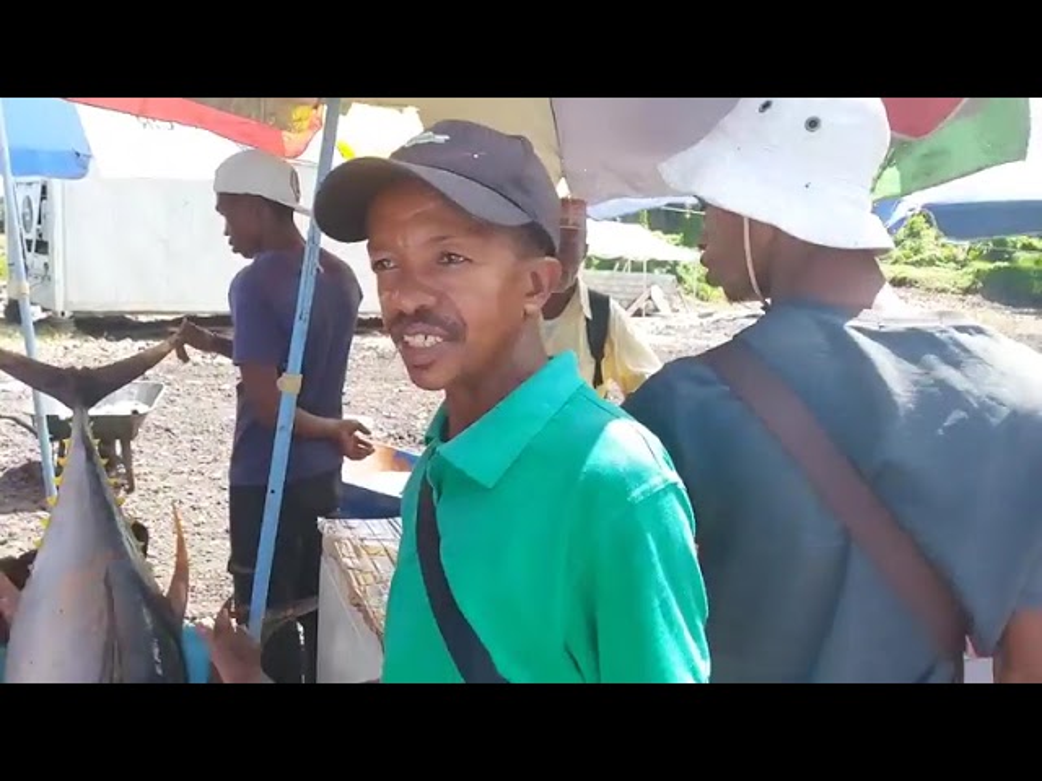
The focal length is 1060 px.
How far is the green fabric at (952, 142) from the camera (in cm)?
244.3
